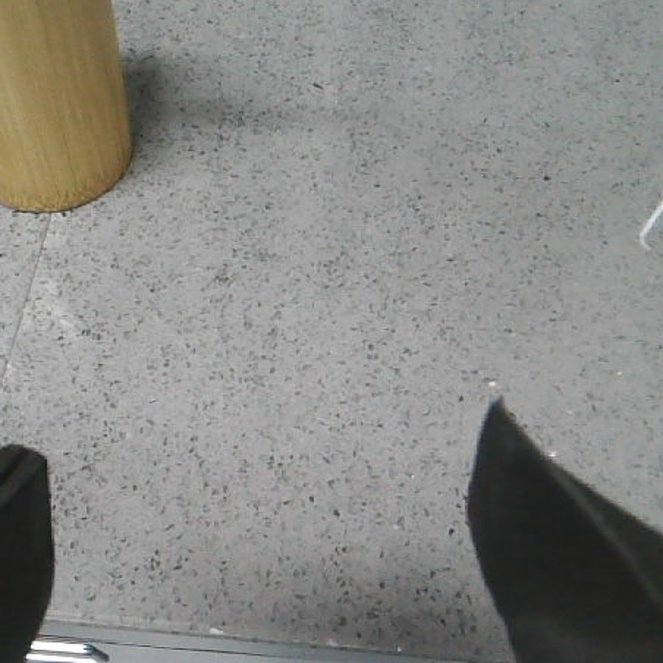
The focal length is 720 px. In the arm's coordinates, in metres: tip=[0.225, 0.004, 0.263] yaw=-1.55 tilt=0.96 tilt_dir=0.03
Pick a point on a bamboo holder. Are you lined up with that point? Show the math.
Bamboo holder: pixel (13, 33)
Spot straight below the gripper: (266, 648)
Error right in the picture ≈ -0.084 m
Error up in the picture ≈ 0.185 m
Picture right, in the arm's axes = (cos(yaw), sin(yaw)) = (cos(-1.55), sin(-1.55)) = (0.021, -1.000)
Picture up, in the arm's axes = (-sin(yaw), cos(yaw)) = (1.000, 0.021)
Move = error right × picture right + error up × picture up = -0.084 × (0.021, -1.000) + 0.185 × (1.000, 0.021) = (0.183, 0.088) m
New position = tip + move = (0.225, 0.004) + (0.183, 0.088) = (0.408, 0.092) m
Distance to move = √(0.183² + 0.088²) = 0.203 m
Lined up (within 0.02 m)? 0.203 ≥ 0.02, so no
